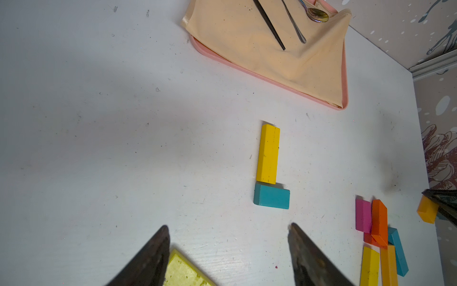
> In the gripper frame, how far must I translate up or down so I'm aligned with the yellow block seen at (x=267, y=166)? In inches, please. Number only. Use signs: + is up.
-2.5
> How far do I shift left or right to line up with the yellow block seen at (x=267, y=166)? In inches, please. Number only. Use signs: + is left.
-2.5
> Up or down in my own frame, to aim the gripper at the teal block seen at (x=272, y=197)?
down
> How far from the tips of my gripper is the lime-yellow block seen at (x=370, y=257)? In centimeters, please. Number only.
40.4
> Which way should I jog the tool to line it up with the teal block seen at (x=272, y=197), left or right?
right
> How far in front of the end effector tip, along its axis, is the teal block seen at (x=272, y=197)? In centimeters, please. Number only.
12.3
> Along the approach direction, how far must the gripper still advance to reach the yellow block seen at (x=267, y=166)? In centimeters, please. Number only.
14.9
